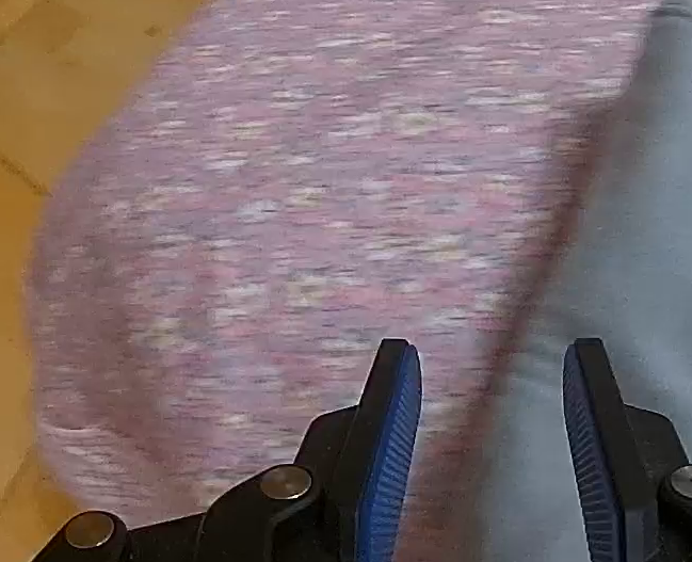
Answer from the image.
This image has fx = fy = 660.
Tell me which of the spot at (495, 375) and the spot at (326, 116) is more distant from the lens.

the spot at (326, 116)

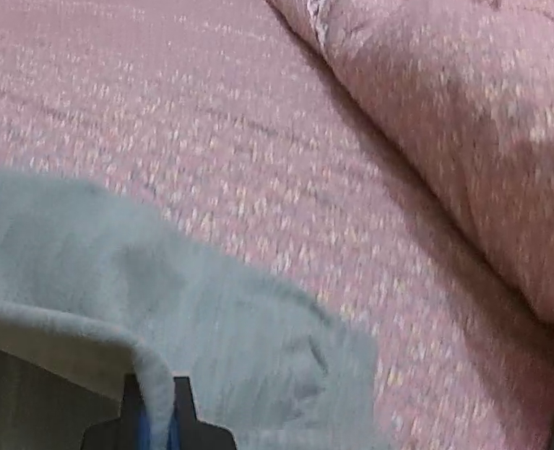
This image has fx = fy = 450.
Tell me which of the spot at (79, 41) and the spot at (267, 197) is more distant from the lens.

the spot at (79, 41)

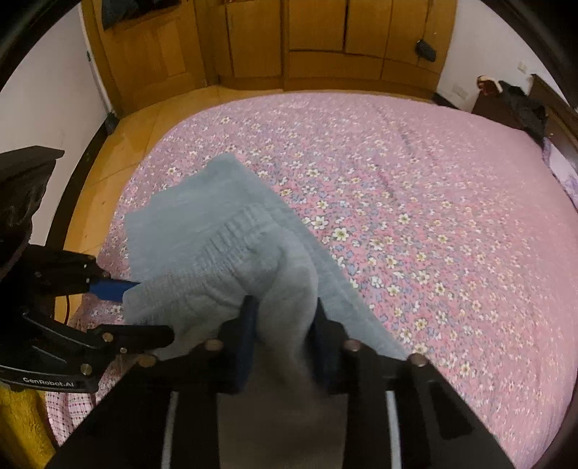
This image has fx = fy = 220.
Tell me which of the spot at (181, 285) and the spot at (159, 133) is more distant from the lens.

the spot at (159, 133)

